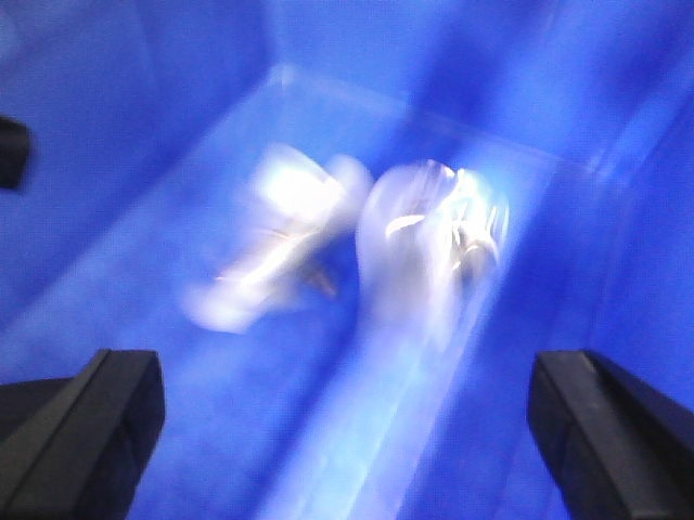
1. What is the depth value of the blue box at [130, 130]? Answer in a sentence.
That's 0.332 m.
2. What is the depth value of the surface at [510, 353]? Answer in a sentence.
That's 0.308 m.
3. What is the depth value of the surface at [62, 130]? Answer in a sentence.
That's 0.275 m.
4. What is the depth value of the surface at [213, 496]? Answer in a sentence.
That's 0.250 m.
